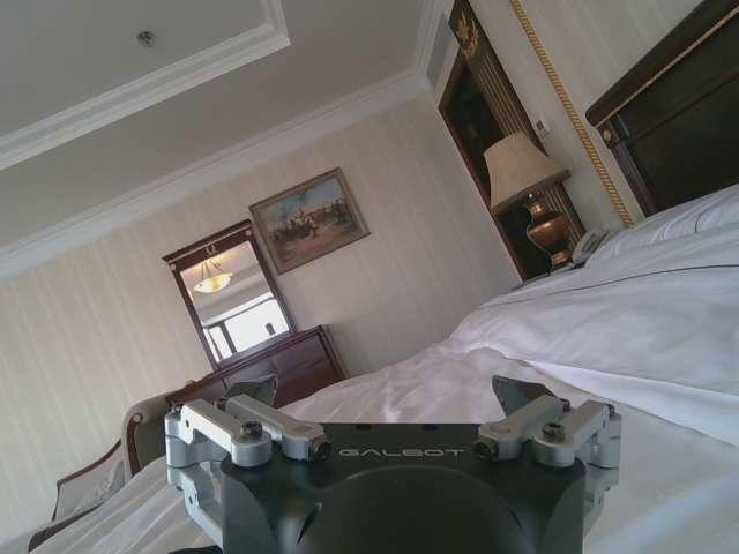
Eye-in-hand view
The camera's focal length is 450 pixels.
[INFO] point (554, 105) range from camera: 7.2 feet.
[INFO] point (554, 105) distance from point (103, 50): 7.6 feet.
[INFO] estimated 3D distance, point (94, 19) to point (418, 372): 7.5 feet.
